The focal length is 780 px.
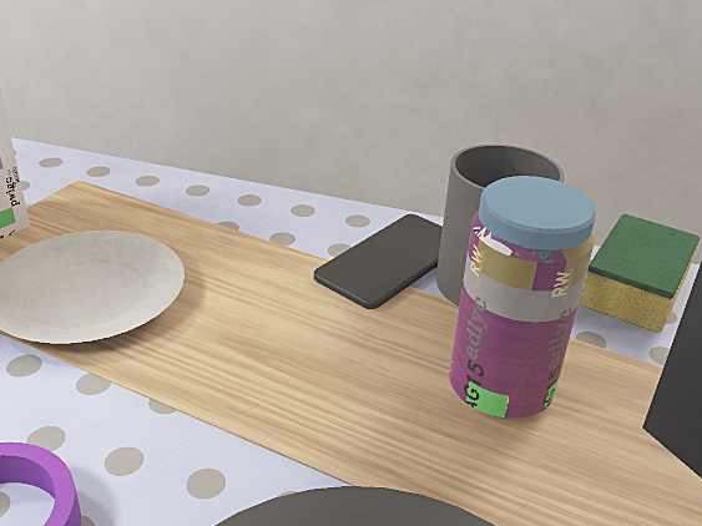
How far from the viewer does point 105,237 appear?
668 mm

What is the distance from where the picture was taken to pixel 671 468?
0.50 metres

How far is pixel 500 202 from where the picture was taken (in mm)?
466

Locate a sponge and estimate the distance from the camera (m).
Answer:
[639, 272], 0.616 m

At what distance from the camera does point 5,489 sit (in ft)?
1.52

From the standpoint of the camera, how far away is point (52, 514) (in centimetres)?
42.2

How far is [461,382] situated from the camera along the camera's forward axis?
20.76 inches

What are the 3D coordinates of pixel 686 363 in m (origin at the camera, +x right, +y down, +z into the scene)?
(0.160, 0.048, 0.368)

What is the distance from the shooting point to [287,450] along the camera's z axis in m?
0.50

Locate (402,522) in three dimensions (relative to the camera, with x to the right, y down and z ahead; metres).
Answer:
(0.029, 0.146, 0.436)

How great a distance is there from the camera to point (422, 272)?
0.66 m

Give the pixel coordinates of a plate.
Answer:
(81, 287)
